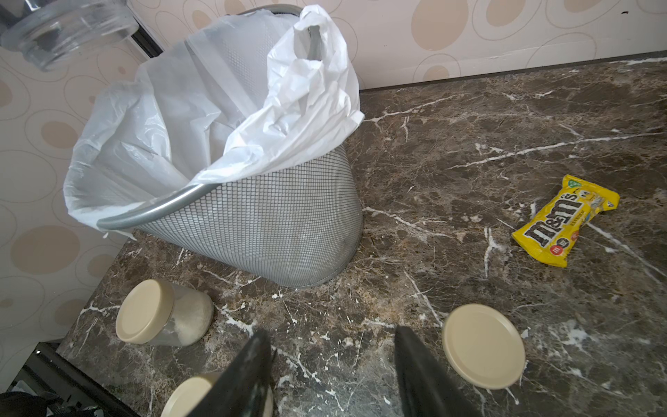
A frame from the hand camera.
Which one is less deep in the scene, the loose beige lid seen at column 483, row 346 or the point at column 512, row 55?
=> the loose beige lid seen at column 483, row 346
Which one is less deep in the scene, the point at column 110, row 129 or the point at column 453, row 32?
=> the point at column 110, row 129
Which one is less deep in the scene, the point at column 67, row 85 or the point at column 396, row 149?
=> the point at column 396, row 149
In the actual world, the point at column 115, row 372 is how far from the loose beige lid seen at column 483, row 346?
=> approx. 621 mm
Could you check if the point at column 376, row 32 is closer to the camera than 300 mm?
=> no
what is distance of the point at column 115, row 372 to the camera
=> approx. 436 mm
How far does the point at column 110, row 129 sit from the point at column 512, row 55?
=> approx. 681 mm
